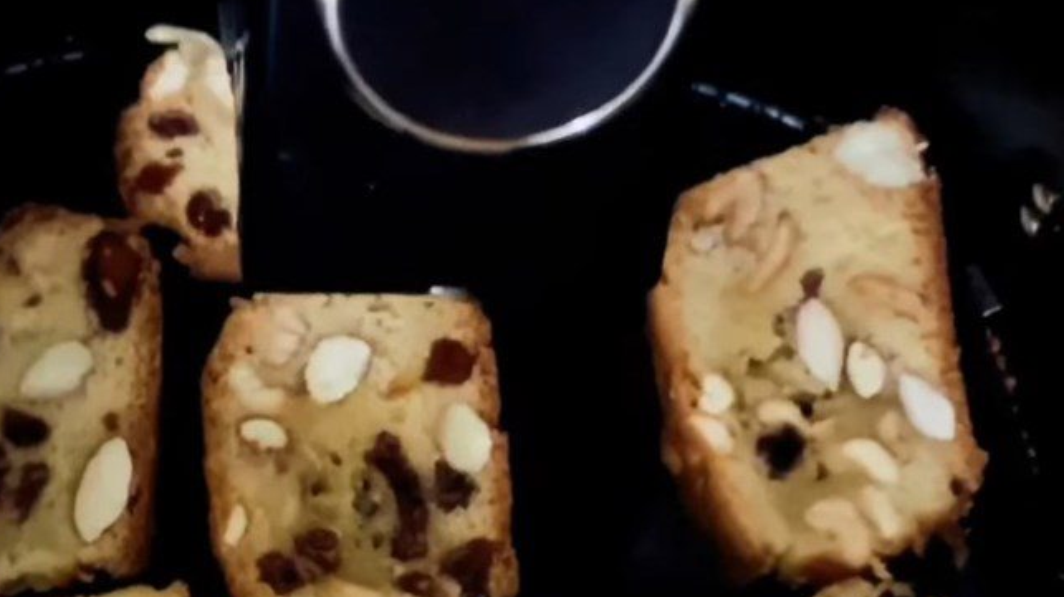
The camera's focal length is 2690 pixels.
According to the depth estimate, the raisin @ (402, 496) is forty-six centimetres from the camera.
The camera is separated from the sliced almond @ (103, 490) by forty-five centimetres.
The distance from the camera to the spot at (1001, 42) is forty-six centimetres.
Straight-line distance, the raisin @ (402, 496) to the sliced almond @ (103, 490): five centimetres.
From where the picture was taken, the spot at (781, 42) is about forty-nine centimetres away.
